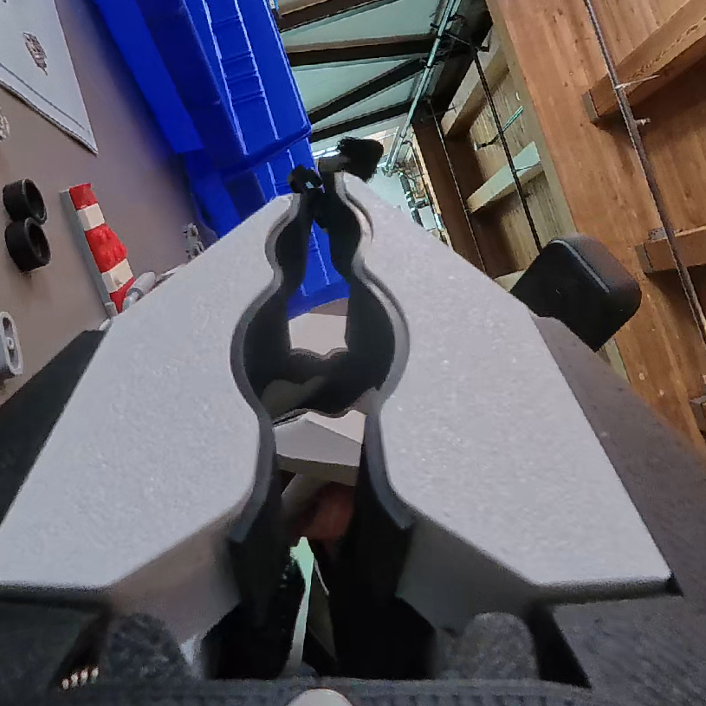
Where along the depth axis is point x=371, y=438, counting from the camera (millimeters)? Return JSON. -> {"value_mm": 80}
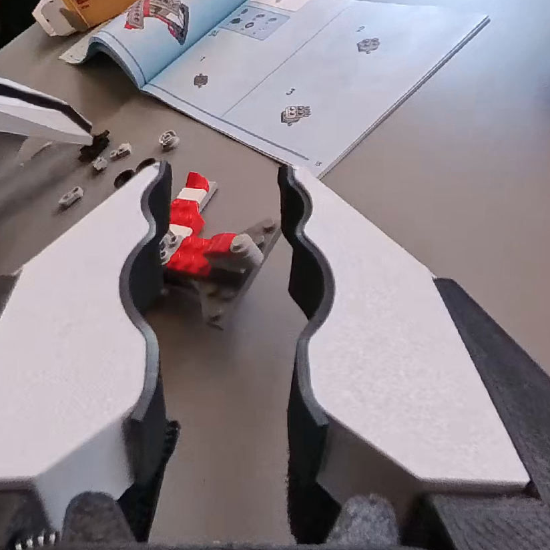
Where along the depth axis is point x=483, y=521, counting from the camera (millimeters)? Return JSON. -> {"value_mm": 66}
